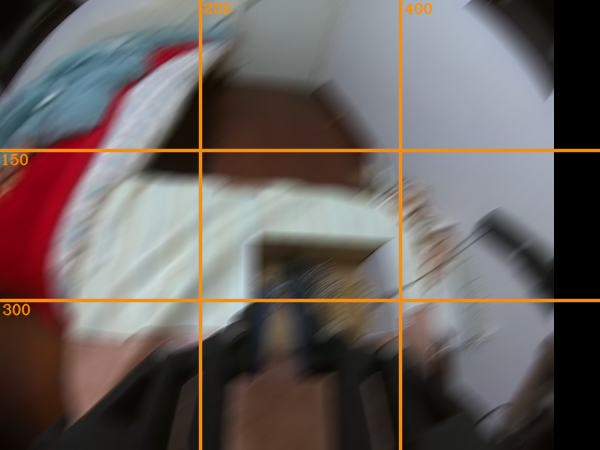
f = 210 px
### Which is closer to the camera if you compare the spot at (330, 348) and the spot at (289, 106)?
spot at (330, 348)

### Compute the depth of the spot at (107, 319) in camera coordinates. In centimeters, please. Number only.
19.4

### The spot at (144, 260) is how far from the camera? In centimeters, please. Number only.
24.7

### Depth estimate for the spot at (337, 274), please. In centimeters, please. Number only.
30.1

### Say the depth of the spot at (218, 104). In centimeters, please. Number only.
135.5

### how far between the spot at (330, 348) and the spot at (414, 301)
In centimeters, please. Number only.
32.3

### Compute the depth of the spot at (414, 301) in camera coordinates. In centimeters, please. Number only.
30.1

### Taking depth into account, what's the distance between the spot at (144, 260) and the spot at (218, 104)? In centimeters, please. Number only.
153.6

